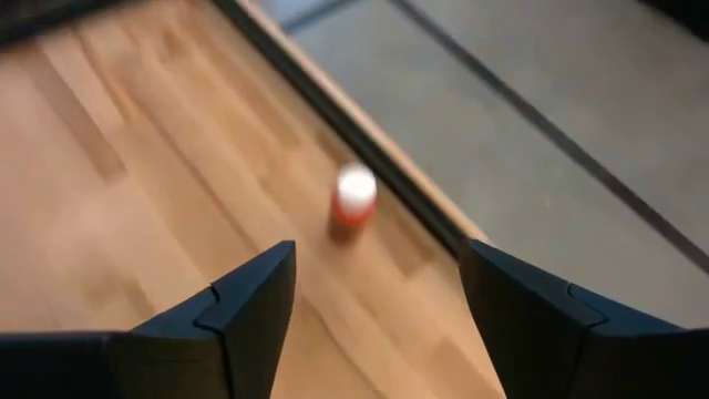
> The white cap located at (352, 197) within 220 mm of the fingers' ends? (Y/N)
Y.
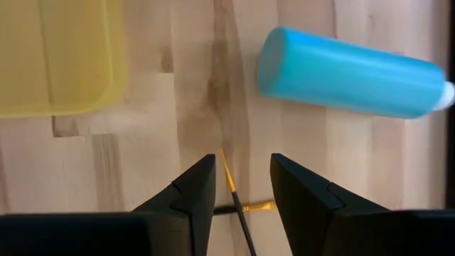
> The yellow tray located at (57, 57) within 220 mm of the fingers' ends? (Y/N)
Y.
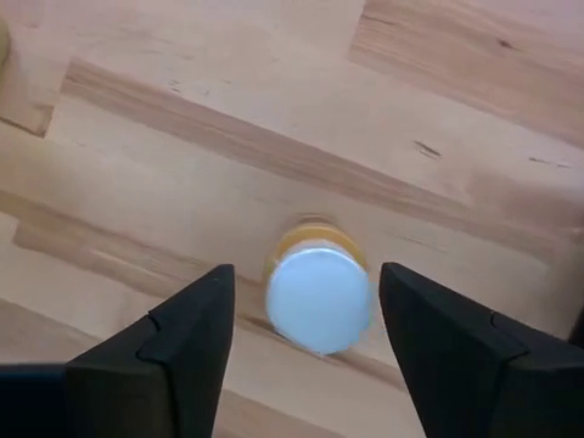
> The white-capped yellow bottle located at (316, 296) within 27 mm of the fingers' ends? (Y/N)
Y.
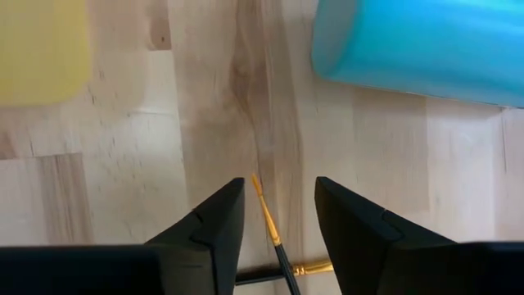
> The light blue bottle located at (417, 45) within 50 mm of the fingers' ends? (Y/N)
N.
